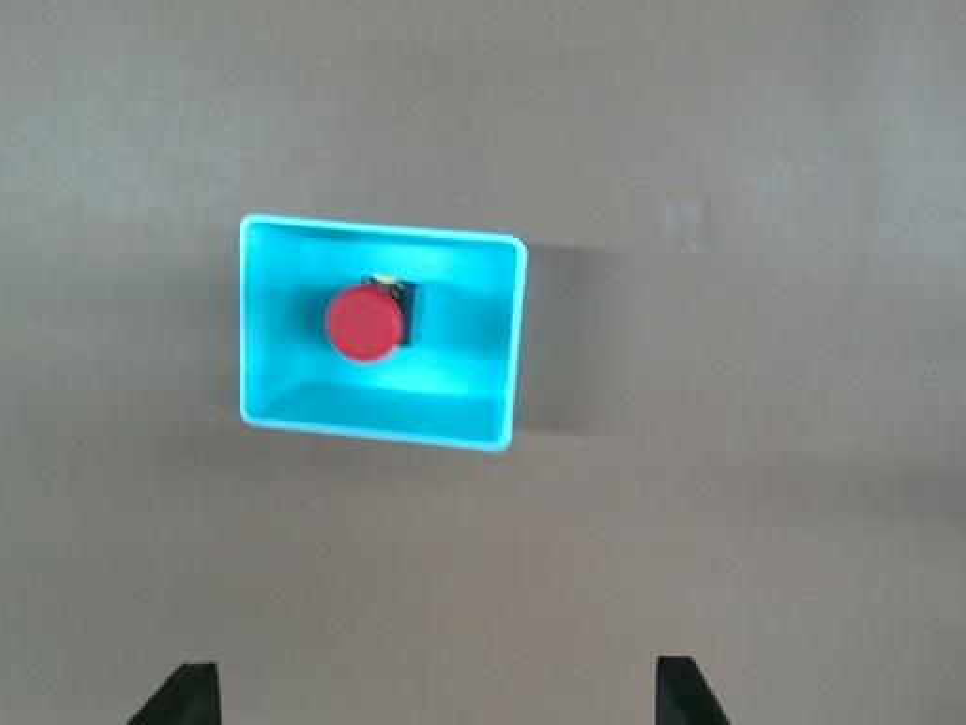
1. Can the camera see the bin right now? Return JSON.
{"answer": true}
2. Can the camera see the button right now? Return JSON.
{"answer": true}
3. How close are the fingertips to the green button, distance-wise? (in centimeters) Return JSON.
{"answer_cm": null}
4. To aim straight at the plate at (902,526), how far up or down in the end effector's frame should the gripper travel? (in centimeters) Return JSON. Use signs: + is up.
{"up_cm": null}
